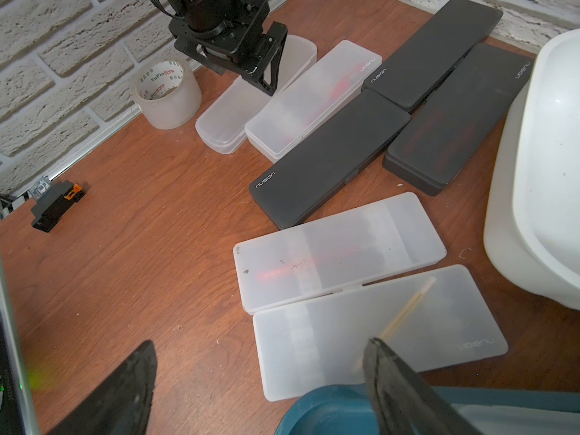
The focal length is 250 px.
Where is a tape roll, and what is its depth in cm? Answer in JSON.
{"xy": [171, 110], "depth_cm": 36.6}
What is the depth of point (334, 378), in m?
0.205
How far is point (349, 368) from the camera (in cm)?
20.6
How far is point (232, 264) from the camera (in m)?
0.284
